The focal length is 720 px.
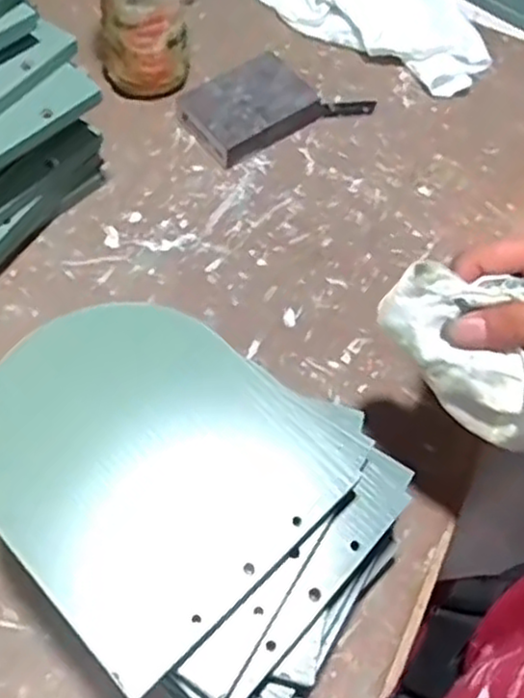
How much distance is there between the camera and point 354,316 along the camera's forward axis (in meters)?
0.521

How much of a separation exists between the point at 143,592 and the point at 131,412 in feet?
0.281

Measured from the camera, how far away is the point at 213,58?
2.120 ft

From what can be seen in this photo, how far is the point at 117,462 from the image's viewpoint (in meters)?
0.352

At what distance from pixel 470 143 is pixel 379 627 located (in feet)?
1.318

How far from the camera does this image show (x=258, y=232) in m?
0.551

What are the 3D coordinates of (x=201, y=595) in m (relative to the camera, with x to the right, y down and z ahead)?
(-0.027, 0.112, 0.328)

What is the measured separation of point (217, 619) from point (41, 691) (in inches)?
5.30

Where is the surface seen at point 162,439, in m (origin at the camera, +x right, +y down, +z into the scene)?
(-0.050, 0.045, 0.360)

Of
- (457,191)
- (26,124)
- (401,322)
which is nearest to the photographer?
(401,322)

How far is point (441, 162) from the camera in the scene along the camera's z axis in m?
0.601

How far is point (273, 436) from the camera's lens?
0.373 meters

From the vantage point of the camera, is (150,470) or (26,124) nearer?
(150,470)

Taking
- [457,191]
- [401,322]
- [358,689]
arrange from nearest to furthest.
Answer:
1. [401,322]
2. [358,689]
3. [457,191]

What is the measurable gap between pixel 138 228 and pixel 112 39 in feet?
0.517

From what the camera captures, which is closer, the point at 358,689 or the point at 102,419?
the point at 102,419

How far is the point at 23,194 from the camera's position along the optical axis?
0.495 m

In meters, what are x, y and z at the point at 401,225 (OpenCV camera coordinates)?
(0.110, -0.098, 0.564)

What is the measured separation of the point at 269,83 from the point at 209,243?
0.519ft

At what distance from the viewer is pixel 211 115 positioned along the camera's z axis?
568mm

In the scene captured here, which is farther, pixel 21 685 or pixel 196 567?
pixel 21 685

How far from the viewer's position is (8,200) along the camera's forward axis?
0.489 meters

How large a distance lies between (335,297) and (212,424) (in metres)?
0.193
